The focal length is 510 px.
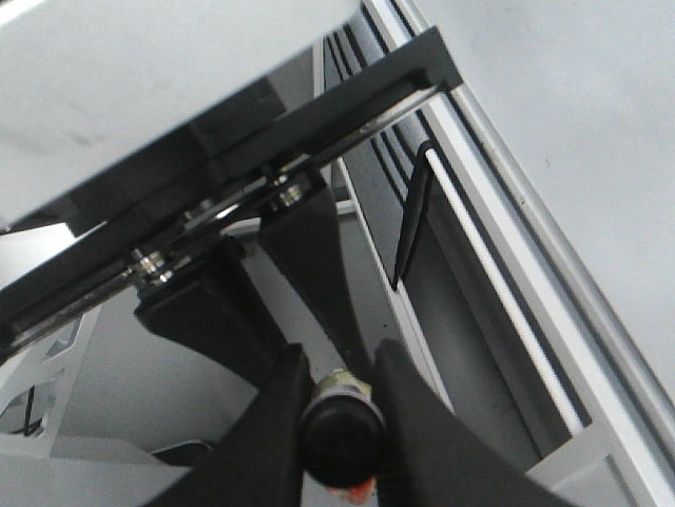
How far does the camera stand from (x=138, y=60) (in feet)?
0.20

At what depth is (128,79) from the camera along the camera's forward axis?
0.06 meters

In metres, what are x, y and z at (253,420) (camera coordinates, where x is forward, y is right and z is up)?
(0.081, -0.014, -0.028)

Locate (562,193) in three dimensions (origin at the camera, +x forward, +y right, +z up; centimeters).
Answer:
(32.9, 14.0, 3.1)

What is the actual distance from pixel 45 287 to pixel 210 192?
5.1cm

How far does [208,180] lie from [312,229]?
0.03 m

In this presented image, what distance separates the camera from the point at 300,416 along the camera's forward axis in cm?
8.5

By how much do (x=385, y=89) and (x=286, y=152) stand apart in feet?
0.11

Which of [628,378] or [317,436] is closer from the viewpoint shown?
[317,436]

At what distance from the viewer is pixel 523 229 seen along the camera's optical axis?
0.40 meters

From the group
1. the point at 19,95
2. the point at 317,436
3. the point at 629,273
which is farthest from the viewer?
the point at 629,273

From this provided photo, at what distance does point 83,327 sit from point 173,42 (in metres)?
0.47

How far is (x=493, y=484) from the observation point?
0.06m

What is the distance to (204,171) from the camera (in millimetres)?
128

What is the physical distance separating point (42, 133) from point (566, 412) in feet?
1.31

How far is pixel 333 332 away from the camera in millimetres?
155

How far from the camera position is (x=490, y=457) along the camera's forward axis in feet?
0.23

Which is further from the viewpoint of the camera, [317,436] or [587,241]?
[587,241]

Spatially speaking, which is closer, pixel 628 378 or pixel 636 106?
pixel 636 106

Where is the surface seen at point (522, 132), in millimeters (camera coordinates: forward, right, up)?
(360, 125, 76)

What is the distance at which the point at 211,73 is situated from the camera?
0.240ft

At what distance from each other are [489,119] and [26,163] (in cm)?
37.4

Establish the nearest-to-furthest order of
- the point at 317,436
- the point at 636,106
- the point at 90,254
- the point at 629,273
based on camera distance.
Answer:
1. the point at 317,436
2. the point at 90,254
3. the point at 636,106
4. the point at 629,273
